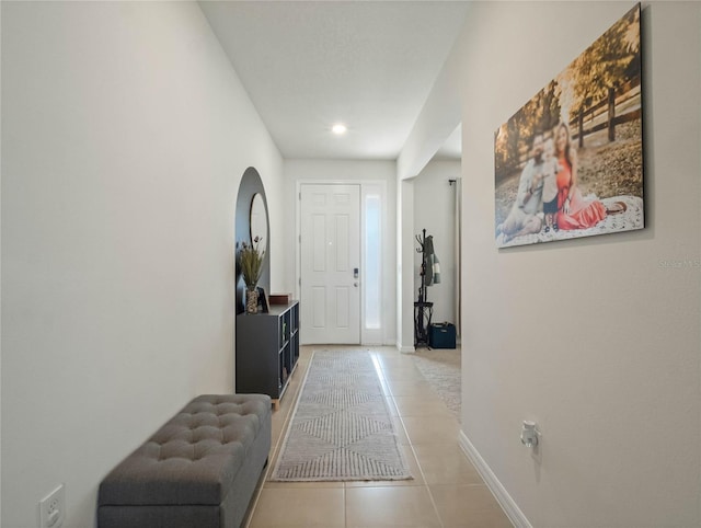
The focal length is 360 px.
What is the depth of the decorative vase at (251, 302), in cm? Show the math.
Edge pixels: (254, 287), (253, 313)
True span ≈ 21.7 cm
Span in pixels = √((254 - 253)² + (313 - 287)²) = 26 px
Distance from the camera = focal length × true span / span in pixels = 360 × 21.7 / 26 = 300.5 cm
